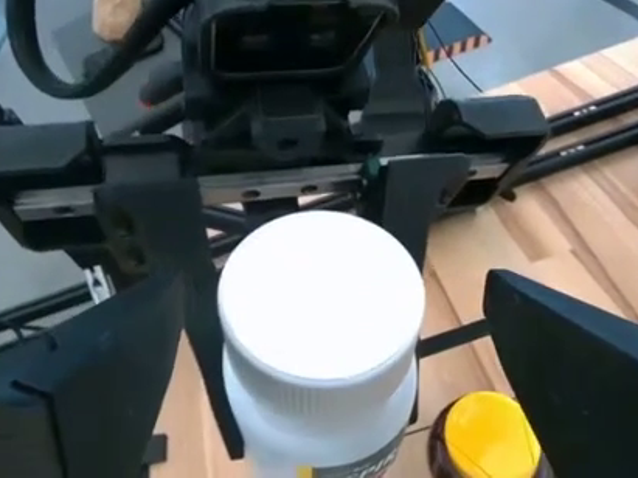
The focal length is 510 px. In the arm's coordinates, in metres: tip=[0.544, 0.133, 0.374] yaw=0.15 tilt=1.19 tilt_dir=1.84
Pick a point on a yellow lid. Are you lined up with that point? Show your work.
Yellow lid: at (494, 449)
Where the gripper would land if it went straight down: (342, 287)
Offset right in the picture ≈ 0.035 m
Offset up in the picture ≈ 0.034 m (measured parallel to the ground, though from here the point appears below the landing spot)
Picture right, in the arm's axes = (cos(yaw), sin(yaw)) = (cos(0.15), sin(0.15)) = (0.989, 0.149)
Picture up, in the arm's axes = (-sin(yaw), cos(yaw)) = (-0.149, 0.989)
Move = offset right × picture right + offset up × picture up = 0.035 × (0.989, 0.149) + 0.034 × (-0.149, 0.989) = (0.030, 0.039) m
Goal = tip + move = (0.544, 0.133) + (0.030, 0.039) = (0.574, 0.172) m
Distance to move = √(0.030² + 0.039²) = 0.049 m
Lined up (within 0.02 m)? 0.049 ≥ 0.02, so no
